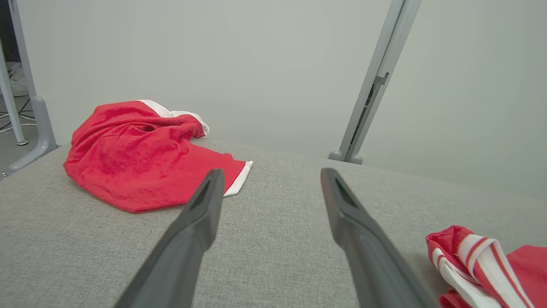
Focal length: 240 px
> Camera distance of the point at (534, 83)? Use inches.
26.5 inches.
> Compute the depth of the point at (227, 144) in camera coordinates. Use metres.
0.450 metres.
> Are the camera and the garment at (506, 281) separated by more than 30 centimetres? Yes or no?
No.
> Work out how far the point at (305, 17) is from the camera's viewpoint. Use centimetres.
63.8 centimetres.
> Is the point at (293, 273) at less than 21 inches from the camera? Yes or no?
Yes.
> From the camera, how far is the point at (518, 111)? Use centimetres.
71.5 centimetres.
